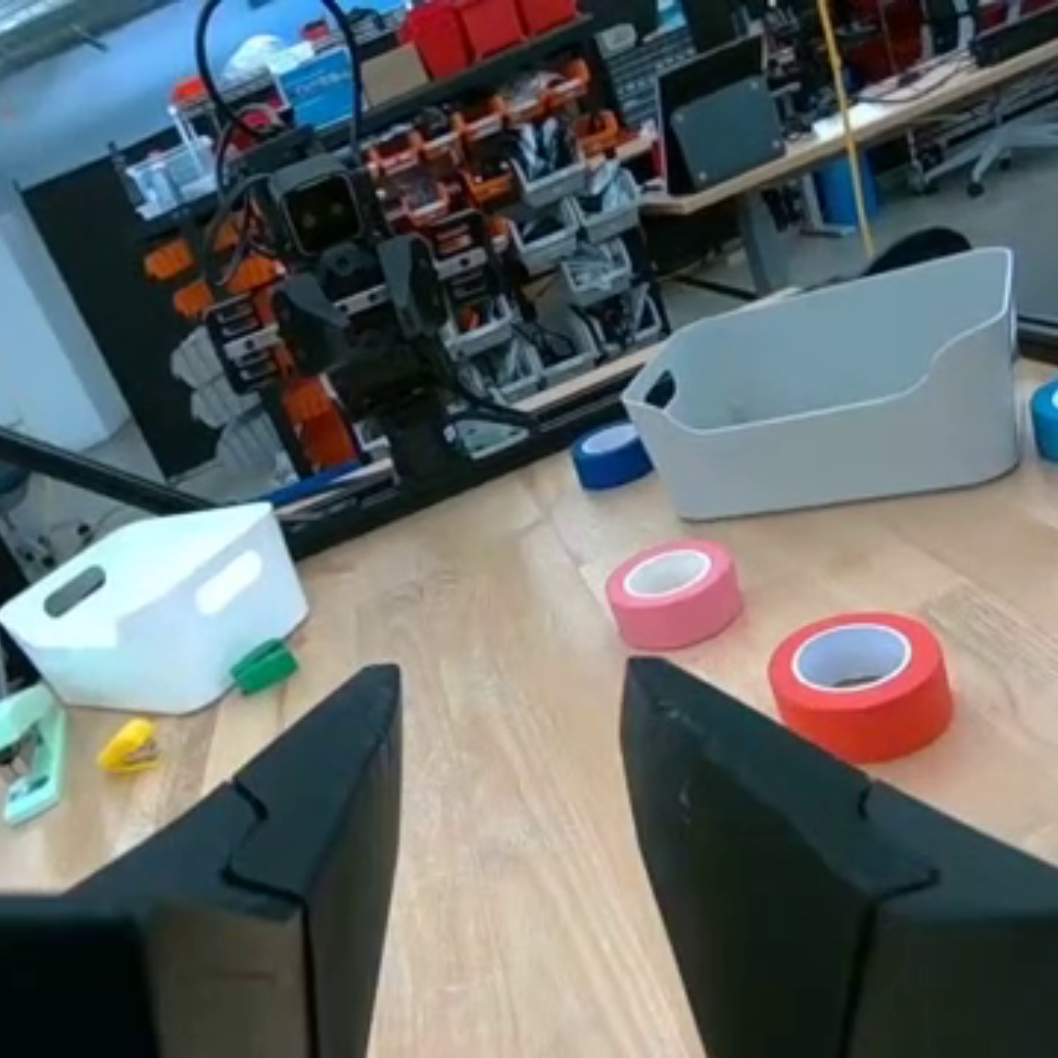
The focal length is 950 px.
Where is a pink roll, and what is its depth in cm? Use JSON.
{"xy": [677, 601], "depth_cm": 43.9}
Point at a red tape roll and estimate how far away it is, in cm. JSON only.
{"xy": [859, 665], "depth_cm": 35.2}
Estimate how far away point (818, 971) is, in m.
0.063
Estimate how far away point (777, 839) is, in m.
0.068
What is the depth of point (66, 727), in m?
0.654
